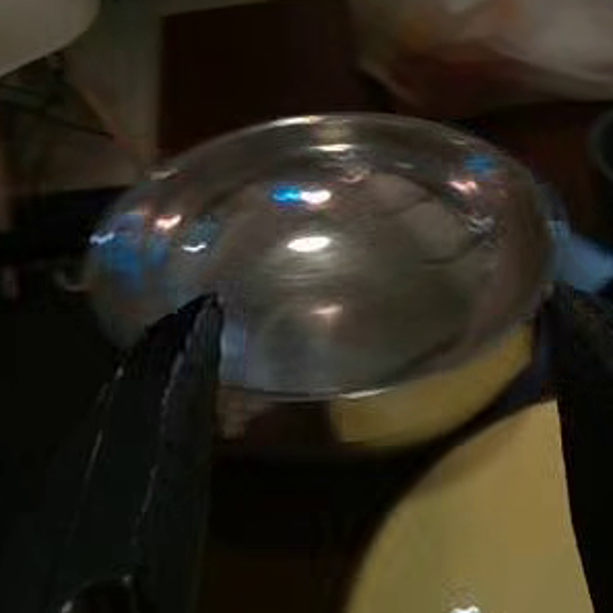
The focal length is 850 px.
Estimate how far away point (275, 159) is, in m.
0.360
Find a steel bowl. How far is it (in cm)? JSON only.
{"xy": [372, 250], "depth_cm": 33.3}
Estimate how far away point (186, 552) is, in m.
0.079
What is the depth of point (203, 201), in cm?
34.4
